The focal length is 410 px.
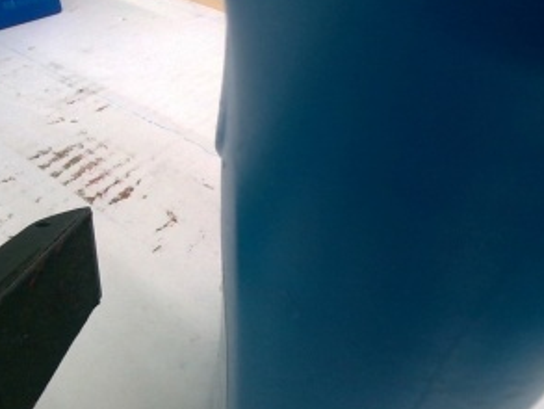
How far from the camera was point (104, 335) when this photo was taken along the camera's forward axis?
162 millimetres

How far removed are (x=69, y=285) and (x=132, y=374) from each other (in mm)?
86

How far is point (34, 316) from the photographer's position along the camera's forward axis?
6.9 cm

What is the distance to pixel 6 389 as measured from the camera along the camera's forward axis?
6.2 cm

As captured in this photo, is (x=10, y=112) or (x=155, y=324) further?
(x=10, y=112)

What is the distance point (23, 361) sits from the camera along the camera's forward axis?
6.6 cm

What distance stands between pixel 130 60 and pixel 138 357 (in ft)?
0.875

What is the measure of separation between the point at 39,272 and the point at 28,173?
0.186 m

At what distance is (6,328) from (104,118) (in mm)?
236

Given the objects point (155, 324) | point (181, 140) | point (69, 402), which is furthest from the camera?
point (181, 140)

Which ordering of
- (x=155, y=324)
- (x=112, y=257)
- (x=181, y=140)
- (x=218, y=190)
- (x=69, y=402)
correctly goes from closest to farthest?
(x=69, y=402) → (x=155, y=324) → (x=112, y=257) → (x=218, y=190) → (x=181, y=140)

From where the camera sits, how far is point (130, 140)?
0.256 meters

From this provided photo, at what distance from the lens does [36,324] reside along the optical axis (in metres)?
0.070

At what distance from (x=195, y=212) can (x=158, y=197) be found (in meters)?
0.024

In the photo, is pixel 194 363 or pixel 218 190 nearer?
pixel 194 363

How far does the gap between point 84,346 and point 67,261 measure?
9.5cm

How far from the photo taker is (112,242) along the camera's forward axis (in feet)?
0.642

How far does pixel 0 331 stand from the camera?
6.0 cm

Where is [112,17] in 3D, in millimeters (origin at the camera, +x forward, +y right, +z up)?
(404, -165, 193)

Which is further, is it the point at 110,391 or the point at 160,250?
the point at 160,250

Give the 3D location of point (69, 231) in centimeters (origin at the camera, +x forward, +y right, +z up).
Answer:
(8.1, -4.2, -0.6)

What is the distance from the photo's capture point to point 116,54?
13.48 inches

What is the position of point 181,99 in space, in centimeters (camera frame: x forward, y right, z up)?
(29.9, -6.9, 7.9)
